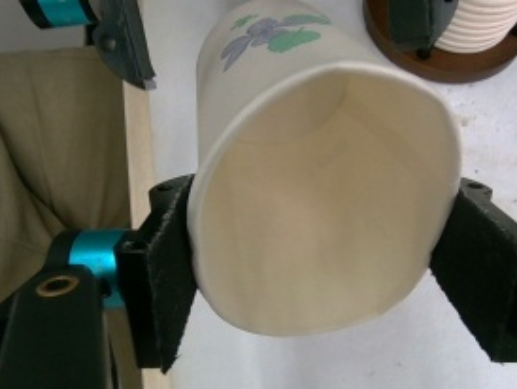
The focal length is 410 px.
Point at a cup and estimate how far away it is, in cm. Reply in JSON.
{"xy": [325, 186], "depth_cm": 12.2}
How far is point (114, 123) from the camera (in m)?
0.350
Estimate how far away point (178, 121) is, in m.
0.238
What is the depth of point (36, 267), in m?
0.317
